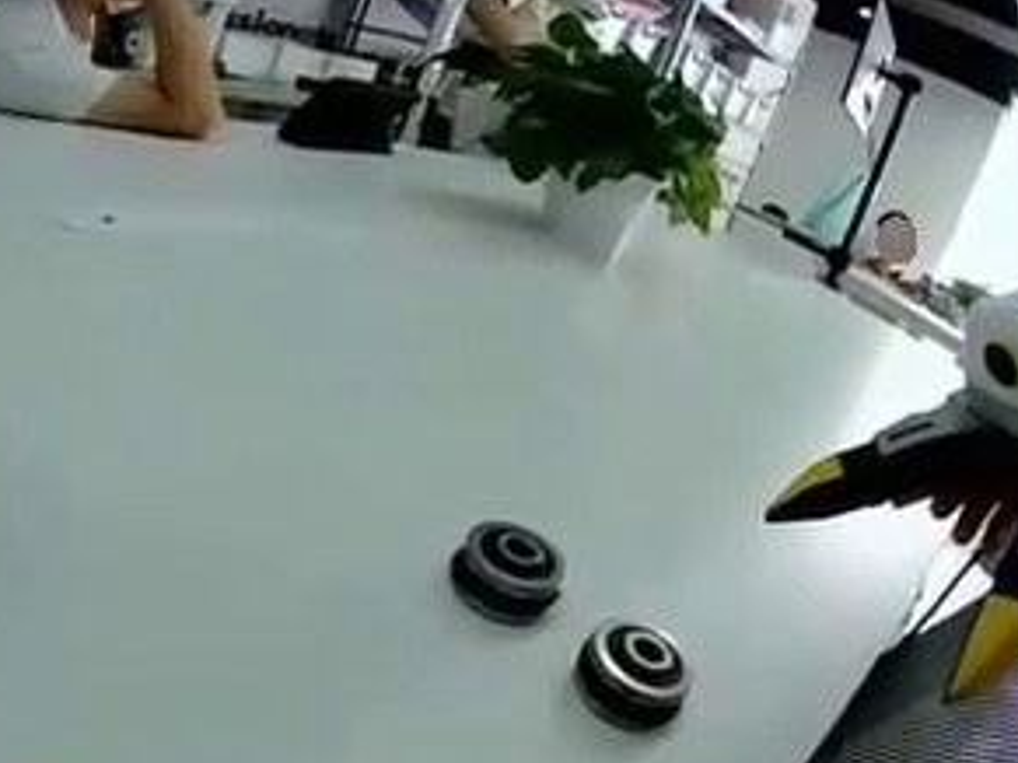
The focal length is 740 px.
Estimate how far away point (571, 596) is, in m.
0.313
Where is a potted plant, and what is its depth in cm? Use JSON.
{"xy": [617, 134], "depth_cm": 86.2}
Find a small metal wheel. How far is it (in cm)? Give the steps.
Location: (505, 572)
Edge pixels: (469, 534), (543, 608)
Apparent span = √((543 − 469)² + (608 − 534)²) = 105 px
Real span ≈ 4.1 cm
Depth = focal length × real span / apparent span = 740 × 4.1 / 105 = 28.9 cm
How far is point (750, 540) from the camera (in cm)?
41.2
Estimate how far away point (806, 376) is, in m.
0.821
